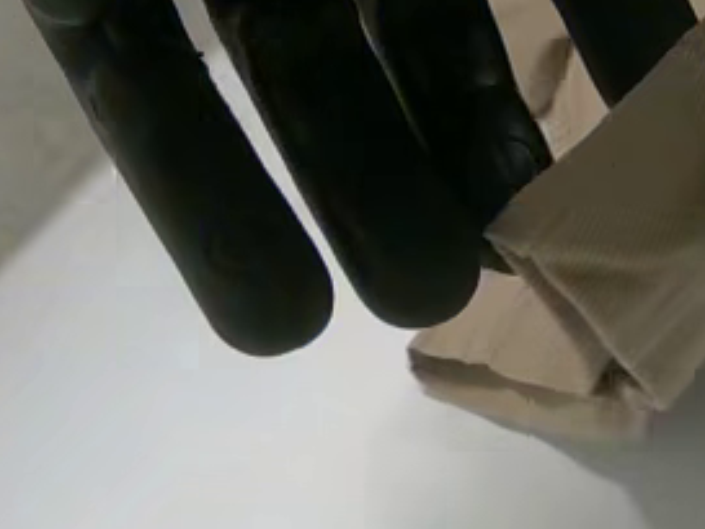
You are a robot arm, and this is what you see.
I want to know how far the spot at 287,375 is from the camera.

roughly 41.6 cm

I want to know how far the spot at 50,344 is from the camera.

roughly 62.6 cm

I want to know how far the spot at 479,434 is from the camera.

roughly 31.8 cm

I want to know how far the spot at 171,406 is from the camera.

roughly 46.6 cm

